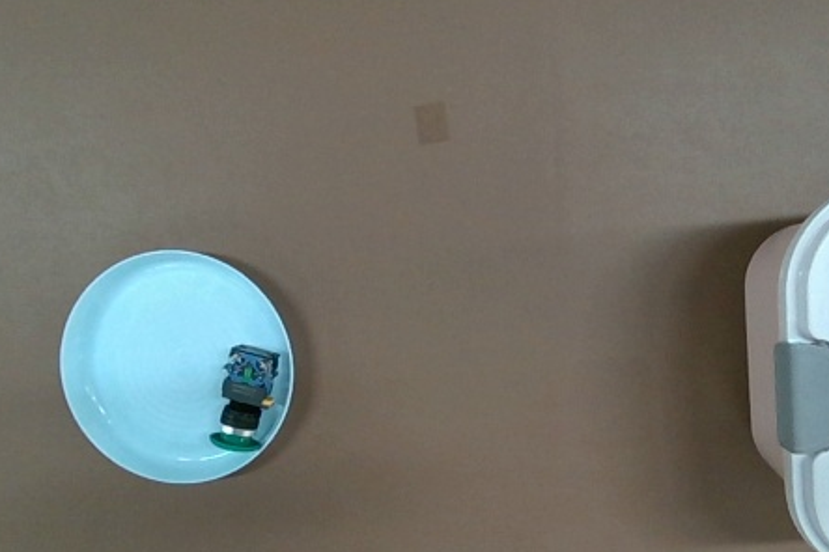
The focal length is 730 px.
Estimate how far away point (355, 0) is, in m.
0.541
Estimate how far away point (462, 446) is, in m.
0.577
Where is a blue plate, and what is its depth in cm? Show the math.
Pixel: (154, 327)
Edge pixels: (60, 366), (292, 366)
Apparent span = 292 − 60 = 232 px
True span ≈ 18.4 cm
Distance = focal length × true span ÷ apparent span = 730 × 18.4 ÷ 232 = 57.9 cm
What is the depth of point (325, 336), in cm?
57.1
